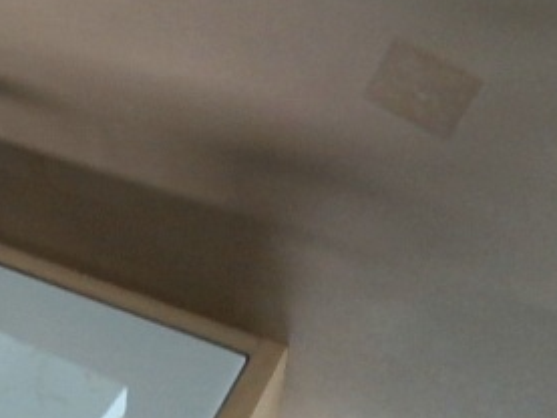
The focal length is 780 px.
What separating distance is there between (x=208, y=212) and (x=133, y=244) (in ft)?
0.131

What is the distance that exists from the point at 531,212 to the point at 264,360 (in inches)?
4.32

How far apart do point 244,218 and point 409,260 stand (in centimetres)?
5.8

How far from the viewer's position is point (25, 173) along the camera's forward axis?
30.8cm

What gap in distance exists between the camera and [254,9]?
0.789ft

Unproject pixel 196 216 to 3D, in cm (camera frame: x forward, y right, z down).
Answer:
(28.9, -3.1, 0.3)

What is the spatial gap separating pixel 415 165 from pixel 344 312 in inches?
2.61

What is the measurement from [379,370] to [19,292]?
144 mm

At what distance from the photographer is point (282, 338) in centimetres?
30.5

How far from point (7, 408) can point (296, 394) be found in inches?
6.74

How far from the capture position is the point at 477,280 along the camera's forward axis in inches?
10.39

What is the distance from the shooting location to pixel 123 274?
0.317 meters

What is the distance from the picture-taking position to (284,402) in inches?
12.70

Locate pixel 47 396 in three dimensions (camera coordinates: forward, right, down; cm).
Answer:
(16.7, -5.1, 4.1)

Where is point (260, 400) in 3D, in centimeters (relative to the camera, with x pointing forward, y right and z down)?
(28.2, -0.7, 6.8)

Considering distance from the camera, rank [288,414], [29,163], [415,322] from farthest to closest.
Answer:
[288,414]
[29,163]
[415,322]

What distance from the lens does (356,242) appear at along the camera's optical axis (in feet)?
0.892

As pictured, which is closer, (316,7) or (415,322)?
(316,7)

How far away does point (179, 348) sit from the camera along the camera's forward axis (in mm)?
294

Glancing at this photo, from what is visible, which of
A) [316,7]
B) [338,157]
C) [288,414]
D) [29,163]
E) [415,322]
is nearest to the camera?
[316,7]

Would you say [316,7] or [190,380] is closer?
[316,7]

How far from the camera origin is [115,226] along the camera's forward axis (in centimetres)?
30.5

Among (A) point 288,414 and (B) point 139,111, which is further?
(A) point 288,414
